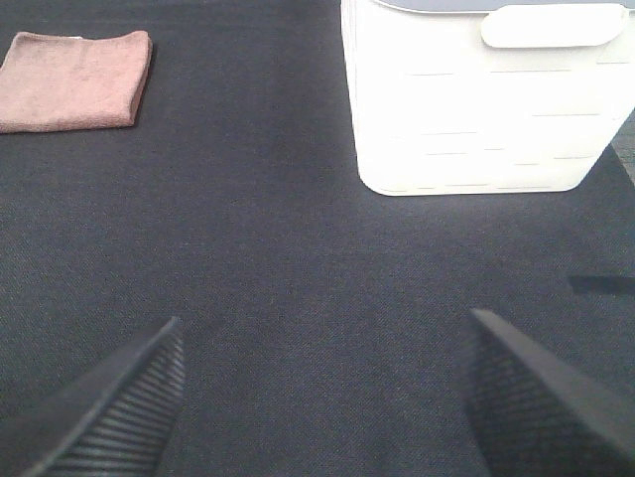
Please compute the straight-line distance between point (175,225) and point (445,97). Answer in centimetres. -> Looks like 25.4 cm.
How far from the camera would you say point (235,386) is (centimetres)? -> 35.4 cm from the camera.
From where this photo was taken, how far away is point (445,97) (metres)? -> 0.365 m, roughly.
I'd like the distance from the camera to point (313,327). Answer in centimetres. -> 38.2 cm or so.
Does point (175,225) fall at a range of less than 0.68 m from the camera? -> yep
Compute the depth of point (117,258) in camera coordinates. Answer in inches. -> 16.6 in, roughly.
